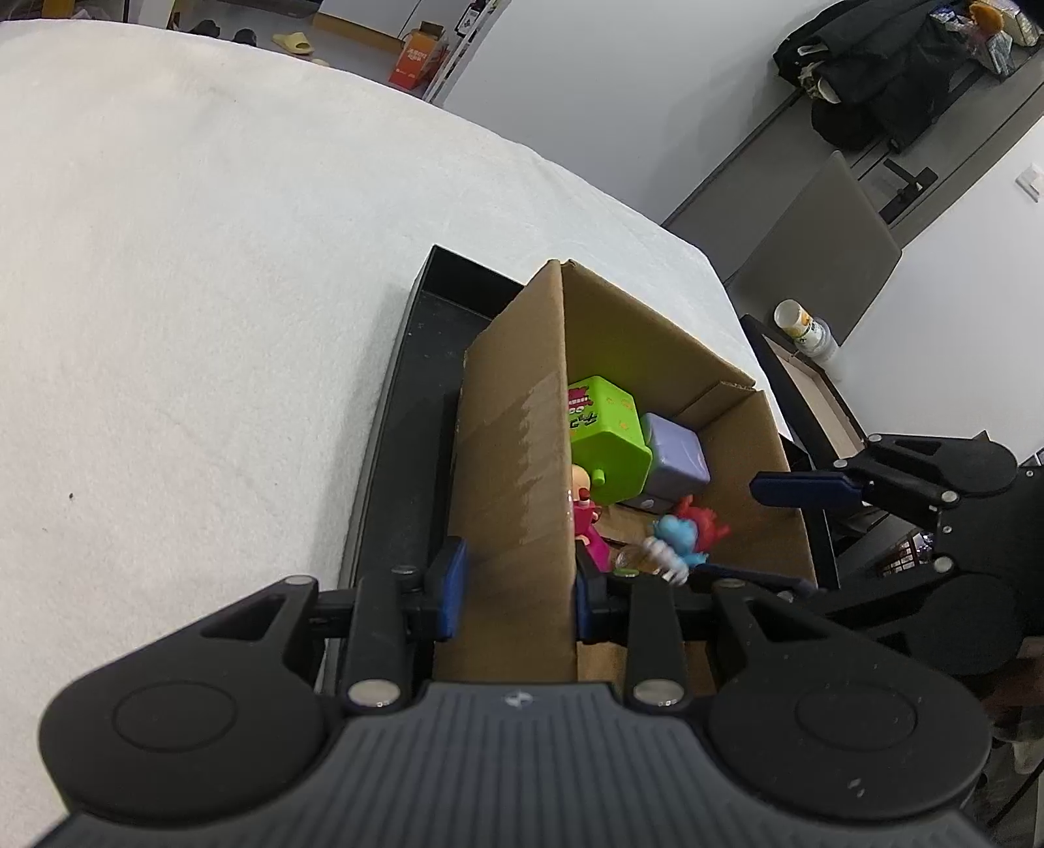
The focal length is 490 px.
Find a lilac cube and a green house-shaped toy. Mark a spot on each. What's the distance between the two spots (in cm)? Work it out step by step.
Lilac cube: pixel (679, 472), depth ≈ 26.0 cm
Green house-shaped toy: pixel (607, 439), depth ≈ 23.4 cm
Offset across the image ≈ 4.9 cm
Depth offset = 26.0 − 23.4 = 2.6 cm
Total distance = √(offset across the image² + depth offset²) = √(4.9² + 2.6²) = 5.5 cm
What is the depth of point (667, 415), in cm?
28.4
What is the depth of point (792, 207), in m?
0.708
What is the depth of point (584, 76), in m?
1.178
